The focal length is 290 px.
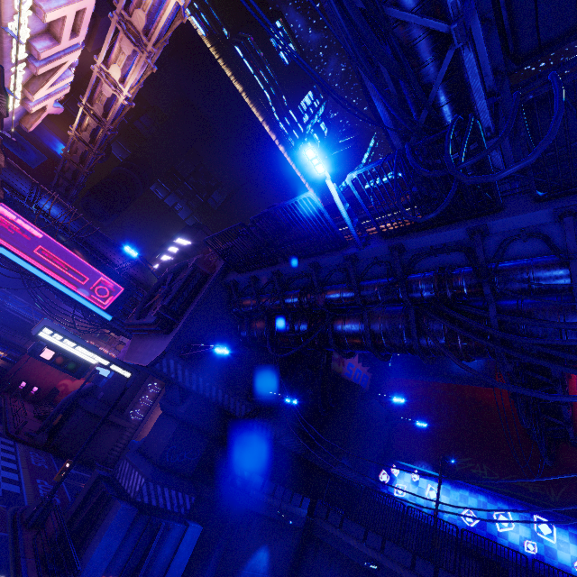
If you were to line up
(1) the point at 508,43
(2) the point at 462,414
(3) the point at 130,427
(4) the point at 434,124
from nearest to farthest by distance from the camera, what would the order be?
(4) the point at 434,124 → (1) the point at 508,43 → (2) the point at 462,414 → (3) the point at 130,427

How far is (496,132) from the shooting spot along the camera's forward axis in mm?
6879

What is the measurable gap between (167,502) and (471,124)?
1626cm

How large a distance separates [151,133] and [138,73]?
67715 mm

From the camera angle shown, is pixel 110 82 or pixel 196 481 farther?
pixel 110 82

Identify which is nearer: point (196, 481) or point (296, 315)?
point (296, 315)

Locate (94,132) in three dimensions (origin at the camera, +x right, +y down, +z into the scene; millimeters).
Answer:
(-18846, -15173, 27984)

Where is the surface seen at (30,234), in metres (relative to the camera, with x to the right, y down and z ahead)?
(-21.95, -4.56, 24.52)

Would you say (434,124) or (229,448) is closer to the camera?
(434,124)

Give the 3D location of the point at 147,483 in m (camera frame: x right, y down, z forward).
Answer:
(-5.73, 7.92, 11.71)

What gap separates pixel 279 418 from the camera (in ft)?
57.4

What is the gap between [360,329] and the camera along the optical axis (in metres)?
9.82

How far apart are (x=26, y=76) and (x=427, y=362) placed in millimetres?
26092

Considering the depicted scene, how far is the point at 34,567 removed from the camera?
10.1 metres

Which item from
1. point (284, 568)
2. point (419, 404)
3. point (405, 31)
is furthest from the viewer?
point (419, 404)

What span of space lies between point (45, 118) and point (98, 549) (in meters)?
72.8

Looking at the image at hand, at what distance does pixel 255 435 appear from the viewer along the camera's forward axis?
17547mm

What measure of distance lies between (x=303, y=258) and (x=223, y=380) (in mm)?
7347

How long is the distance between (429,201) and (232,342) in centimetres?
1052

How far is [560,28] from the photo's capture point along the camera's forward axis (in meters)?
8.39

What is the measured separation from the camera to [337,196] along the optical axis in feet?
26.6

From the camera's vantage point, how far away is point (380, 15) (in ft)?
16.4

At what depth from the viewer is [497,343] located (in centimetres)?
699
